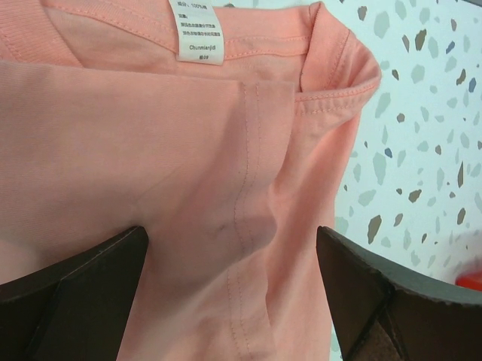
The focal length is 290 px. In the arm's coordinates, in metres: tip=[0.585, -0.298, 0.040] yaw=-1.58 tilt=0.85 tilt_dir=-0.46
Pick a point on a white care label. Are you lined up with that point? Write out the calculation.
White care label: at (199, 31)
Where the gripper would land, going straight down: (228, 230)
Offset right in the image ~ -0.011 m
Offset up in the image ~ 0.099 m
Image right, in the arm's axes = (cos(yaw), sin(yaw)) = (cos(-1.58), sin(-1.58)) = (-0.009, -1.000)
Image up, in the arm's axes = (-sin(yaw), cos(yaw)) = (1.000, -0.009)
Move = offset right * image right + offset up * image up = -0.011 * (-0.009, -1.000) + 0.099 * (1.000, -0.009) = (0.099, 0.010) m
New position = tip + move = (0.585, -0.298) + (0.099, 0.010) = (0.684, -0.288) m
Distance to move = sqrt(0.099**2 + 0.010**2) = 0.100 m
Lined up (within 0.02 m)? 0.100 >= 0.02, so no
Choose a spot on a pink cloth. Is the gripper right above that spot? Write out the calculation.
Pink cloth: at (223, 158)
Where the gripper would land, going straight down: (228, 230)
Offset right in the image ~ -0.003 m
Offset up in the image ~ 0.036 m
Image right, in the arm's axes = (cos(yaw), sin(yaw)) = (cos(-1.58), sin(-1.58)) = (-0.009, -1.000)
Image up, in the arm's axes = (-sin(yaw), cos(yaw)) = (1.000, -0.009)
Move = offset right * image right + offset up * image up = -0.003 * (-0.009, -1.000) + 0.036 * (1.000, -0.009) = (0.036, 0.003) m
New position = tip + move = (0.585, -0.298) + (0.036, 0.003) = (0.621, -0.295) m
Distance to move = sqrt(0.036**2 + 0.003**2) = 0.036 m
Lined up (within 0.02 m)? 0.036 >= 0.02, so no
